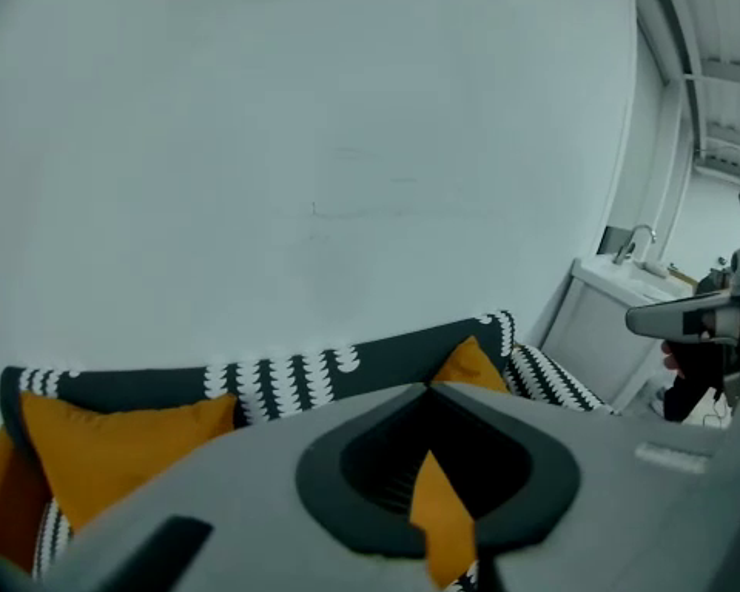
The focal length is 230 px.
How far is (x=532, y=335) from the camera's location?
844 millimetres

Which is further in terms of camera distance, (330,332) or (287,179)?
(330,332)

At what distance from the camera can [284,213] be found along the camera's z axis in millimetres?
366

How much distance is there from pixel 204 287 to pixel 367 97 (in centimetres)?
42.0

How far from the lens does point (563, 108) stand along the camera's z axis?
0.377m

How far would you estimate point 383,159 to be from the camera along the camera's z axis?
0.363 metres

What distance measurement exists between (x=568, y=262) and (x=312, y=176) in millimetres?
938

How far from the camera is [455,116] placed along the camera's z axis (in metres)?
0.348

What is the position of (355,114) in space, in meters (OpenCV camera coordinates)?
(-0.035, -0.288, 0.315)

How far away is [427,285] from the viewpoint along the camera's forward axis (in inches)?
20.76

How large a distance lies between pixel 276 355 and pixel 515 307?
0.726m

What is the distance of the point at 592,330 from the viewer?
2.285ft

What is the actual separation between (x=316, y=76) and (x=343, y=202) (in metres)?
0.209

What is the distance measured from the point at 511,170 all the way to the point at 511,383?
60.7 centimetres

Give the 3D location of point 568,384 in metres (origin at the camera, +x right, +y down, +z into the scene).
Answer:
(0.546, 0.272, 0.499)

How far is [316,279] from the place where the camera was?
0.439 metres

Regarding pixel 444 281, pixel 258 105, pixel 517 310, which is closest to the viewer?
pixel 258 105

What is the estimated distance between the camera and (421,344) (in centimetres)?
55.6

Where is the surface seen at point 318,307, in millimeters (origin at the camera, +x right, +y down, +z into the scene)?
(-102, 23, 466)

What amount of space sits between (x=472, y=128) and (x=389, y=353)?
0.525m

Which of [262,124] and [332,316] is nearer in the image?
[262,124]

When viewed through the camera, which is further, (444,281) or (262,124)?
(444,281)

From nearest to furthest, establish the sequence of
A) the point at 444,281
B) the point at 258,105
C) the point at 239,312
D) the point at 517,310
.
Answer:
1. the point at 258,105
2. the point at 239,312
3. the point at 444,281
4. the point at 517,310
